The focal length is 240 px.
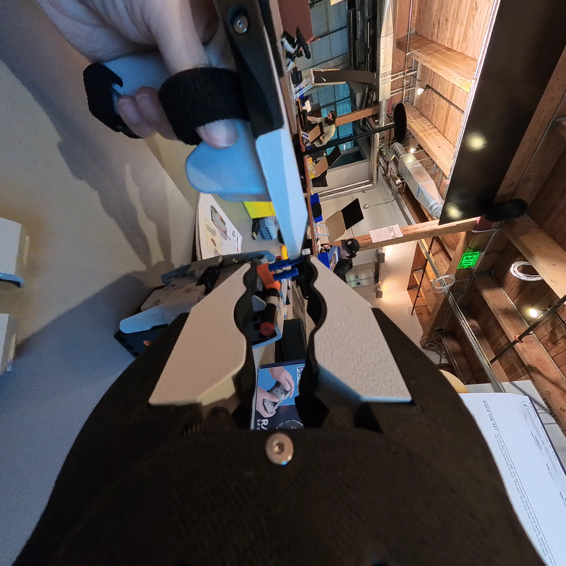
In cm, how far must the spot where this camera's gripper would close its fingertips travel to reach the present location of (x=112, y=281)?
11.9

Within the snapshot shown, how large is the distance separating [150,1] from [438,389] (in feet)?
0.59

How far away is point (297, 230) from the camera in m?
0.13

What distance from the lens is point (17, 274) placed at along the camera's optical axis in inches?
4.09

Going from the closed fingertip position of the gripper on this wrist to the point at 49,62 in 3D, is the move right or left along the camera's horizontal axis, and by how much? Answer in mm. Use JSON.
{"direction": "left", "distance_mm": 147}

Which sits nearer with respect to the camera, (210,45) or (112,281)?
(210,45)

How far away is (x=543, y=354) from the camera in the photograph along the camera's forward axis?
326.0 centimetres

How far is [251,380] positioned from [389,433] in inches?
1.67

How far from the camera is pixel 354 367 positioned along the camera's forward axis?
2.82 inches

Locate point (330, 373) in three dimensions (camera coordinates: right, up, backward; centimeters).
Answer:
(1.4, -2.7, -7.0)

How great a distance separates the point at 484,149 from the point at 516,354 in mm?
3145

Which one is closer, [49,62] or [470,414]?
[470,414]

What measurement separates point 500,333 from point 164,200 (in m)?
5.49

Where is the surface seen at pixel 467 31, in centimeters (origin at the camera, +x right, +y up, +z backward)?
(275.7, 376.4, -355.6)

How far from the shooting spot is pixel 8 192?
120mm

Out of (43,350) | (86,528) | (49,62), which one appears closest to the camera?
(86,528)

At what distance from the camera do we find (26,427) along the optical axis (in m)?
0.11

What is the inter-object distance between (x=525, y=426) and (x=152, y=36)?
0.68 m

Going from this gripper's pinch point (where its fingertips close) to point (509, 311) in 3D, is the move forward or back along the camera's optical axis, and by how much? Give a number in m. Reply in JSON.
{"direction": "forward", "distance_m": 3.537}

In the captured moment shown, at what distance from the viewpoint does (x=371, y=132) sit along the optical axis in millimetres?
2743

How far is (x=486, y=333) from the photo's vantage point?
445.4 centimetres

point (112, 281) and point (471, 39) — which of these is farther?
point (471, 39)

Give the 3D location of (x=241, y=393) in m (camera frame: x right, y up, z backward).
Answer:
(-0.013, -0.034, -0.073)

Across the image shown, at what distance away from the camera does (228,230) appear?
371 millimetres

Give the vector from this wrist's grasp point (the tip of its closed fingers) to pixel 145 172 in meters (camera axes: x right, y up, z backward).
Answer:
(-0.125, 0.089, -0.066)

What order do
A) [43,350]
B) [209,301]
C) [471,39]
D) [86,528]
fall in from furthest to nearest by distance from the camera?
[471,39]
[43,350]
[209,301]
[86,528]

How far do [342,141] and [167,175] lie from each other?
10.168 feet
